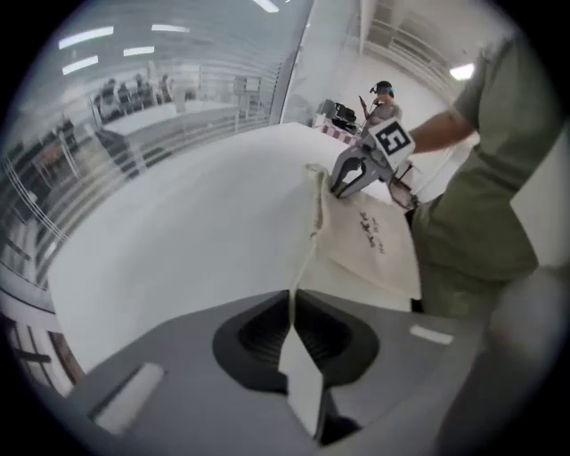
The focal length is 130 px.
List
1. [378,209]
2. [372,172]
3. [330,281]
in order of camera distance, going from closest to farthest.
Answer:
[330,281]
[372,172]
[378,209]

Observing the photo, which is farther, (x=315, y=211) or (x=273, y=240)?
(x=315, y=211)

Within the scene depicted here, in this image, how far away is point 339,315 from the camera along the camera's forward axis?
6.6 cm

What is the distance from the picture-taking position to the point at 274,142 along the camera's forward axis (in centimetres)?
43.2

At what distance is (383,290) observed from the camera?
0.591ft

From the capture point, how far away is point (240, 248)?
0.551 ft

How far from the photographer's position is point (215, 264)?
0.475 ft

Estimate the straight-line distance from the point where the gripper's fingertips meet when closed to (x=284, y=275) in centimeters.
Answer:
5.4

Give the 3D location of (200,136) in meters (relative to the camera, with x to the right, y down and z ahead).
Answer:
(-0.249, -0.260, 0.306)

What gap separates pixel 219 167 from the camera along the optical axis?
0.265m

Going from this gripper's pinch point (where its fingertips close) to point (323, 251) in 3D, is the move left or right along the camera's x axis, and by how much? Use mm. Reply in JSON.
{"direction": "right", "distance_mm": 48}

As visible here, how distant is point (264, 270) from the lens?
15.9 centimetres

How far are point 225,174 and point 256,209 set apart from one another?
0.393ft

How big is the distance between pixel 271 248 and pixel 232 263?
53 mm

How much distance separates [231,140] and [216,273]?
42.3 centimetres

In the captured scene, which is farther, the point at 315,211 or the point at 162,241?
the point at 315,211

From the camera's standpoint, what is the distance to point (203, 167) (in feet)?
0.828

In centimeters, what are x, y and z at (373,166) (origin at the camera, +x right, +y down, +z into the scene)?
(18.0, -12.4, 23.7)

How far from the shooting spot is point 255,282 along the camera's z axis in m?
0.146

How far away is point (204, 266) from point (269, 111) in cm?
69.9

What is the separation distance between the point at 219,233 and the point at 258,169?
0.193m

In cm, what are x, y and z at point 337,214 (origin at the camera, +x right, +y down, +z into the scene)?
(10.4, -2.5, 26.2)

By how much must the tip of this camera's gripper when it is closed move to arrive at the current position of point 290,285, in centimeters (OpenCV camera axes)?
(-0.3, 1.9, 4.6)

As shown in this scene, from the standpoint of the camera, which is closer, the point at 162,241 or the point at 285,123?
the point at 162,241

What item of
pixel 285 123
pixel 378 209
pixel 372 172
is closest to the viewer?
pixel 372 172

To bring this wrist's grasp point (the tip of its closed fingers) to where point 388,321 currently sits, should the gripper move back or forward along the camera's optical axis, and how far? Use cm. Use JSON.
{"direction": "back", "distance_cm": 6.1}

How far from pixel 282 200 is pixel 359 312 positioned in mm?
215
